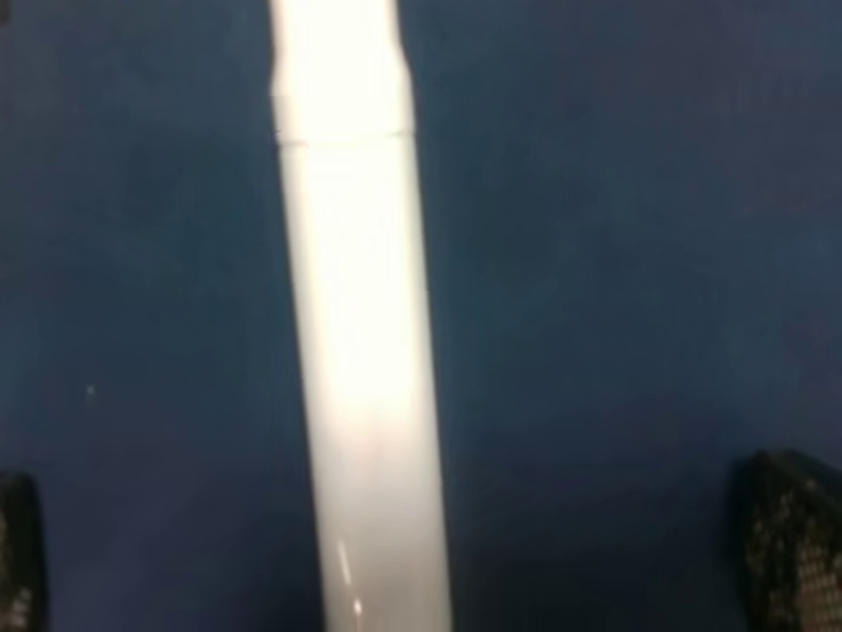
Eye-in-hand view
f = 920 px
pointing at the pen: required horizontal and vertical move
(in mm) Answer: 4 millimetres left / 28 millimetres up.
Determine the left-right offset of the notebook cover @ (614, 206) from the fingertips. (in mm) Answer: 32 millimetres right.
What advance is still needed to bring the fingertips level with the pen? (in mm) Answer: ~5 millimetres.
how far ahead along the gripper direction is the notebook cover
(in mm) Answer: ~18 millimetres.
